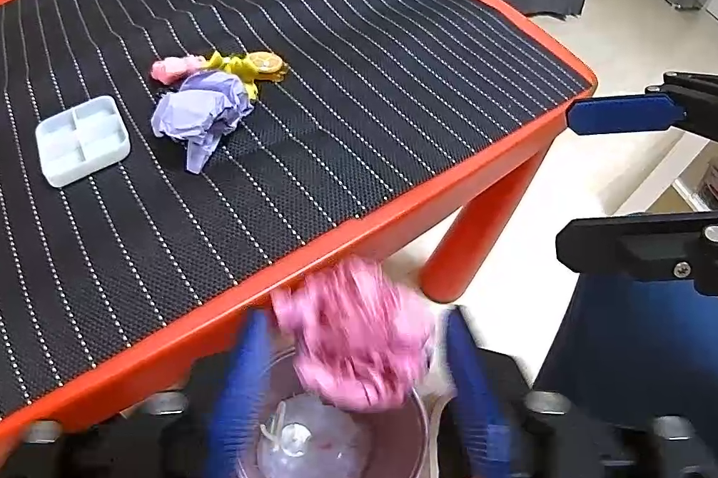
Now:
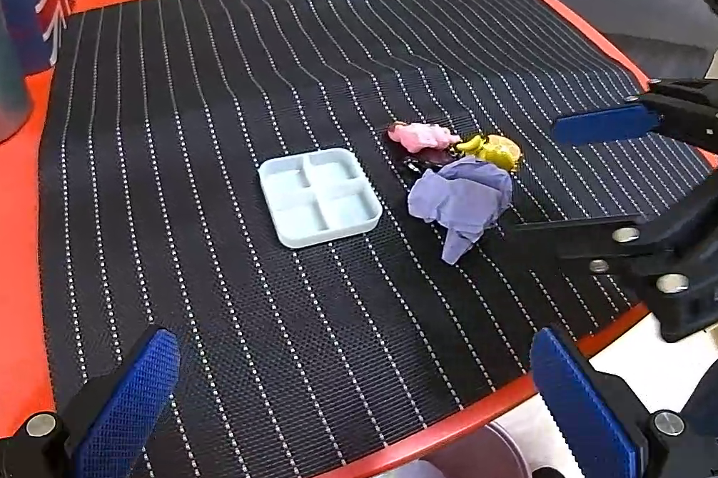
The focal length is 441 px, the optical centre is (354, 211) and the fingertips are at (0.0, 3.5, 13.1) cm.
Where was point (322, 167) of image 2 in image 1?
[89, 116]
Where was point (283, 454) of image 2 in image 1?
[48, 366]
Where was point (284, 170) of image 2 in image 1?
[59, 127]
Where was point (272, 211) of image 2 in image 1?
[42, 160]
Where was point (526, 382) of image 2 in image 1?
[270, 270]
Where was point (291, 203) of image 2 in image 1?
[61, 152]
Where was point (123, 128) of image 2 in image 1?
out of view
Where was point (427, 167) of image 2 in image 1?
[171, 91]
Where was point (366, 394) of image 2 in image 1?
[112, 301]
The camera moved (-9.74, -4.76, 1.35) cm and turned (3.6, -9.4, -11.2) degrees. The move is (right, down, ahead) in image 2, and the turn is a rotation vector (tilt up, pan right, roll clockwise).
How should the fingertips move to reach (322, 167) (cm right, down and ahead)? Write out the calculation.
In image 1: (89, 116)
Lens distortion: too large to triangulate
Depth ≈ 25.2 cm
Right of the camera = (x − centre x) × depth ÷ focal length = (322 − 354) × 25.2 ÷ 441 = -1.8 cm
Down from the camera = (y − centre y) × depth ÷ focal length = (167 − 211) × 25.2 ÷ 441 = -2.5 cm
From the fingertips = (right, down, depth) − fingertips = (-1.8, -2.5, 25.2) − (0.0, 3.5, 13.1) = (-1.8, -6.0, 12.1) cm
Between the fingers? no
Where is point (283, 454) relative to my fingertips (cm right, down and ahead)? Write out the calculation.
In image 1: (48, 366)
Lens distortion: too large to triangulate
Depth ≈ 16.4 cm
Right of the camera ≈ -3.0 cm
Down from the camera ≈ 10.3 cm
From the fingertips = (right, down, depth) − fingertips = (-3.0, 10.3, 16.4) − (0.0, 3.5, 13.1) = (-3.0, 6.8, 3.3) cm
Between the fingers? no
